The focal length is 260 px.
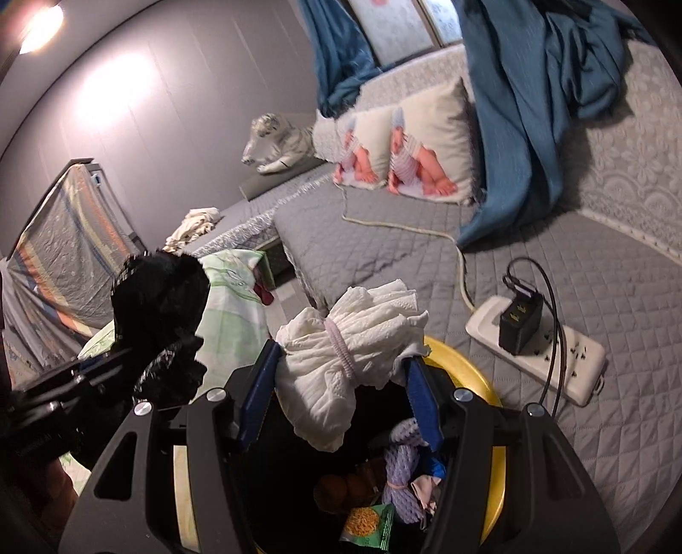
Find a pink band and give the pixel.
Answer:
(339,347)

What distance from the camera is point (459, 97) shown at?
554 mm

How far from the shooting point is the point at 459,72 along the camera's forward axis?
61.1 cm

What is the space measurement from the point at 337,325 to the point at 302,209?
1.037 metres

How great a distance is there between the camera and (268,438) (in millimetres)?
245

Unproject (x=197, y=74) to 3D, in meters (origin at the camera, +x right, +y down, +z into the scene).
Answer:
(-1.264, -1.788, 1.527)

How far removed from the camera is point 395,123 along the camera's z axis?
825mm

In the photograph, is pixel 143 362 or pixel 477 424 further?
pixel 143 362

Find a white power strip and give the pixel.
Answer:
(582, 370)

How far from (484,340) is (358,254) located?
1.248 ft

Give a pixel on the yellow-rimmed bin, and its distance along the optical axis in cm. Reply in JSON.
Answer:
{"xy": [482, 384], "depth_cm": 17.4}

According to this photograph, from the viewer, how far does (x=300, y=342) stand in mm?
114

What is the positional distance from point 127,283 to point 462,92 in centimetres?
82.5

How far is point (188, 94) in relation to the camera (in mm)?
1584

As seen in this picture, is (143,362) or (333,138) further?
(333,138)

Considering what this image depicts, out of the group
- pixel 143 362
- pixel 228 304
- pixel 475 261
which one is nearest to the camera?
pixel 143 362

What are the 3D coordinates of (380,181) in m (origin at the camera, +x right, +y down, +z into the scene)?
(0.159, -0.384, 1.001)

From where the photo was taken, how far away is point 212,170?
77.51 inches

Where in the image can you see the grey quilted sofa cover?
(597, 272)

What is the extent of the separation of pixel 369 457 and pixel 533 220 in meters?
0.582

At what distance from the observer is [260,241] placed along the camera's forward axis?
1.407 m

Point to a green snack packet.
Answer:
(369, 524)
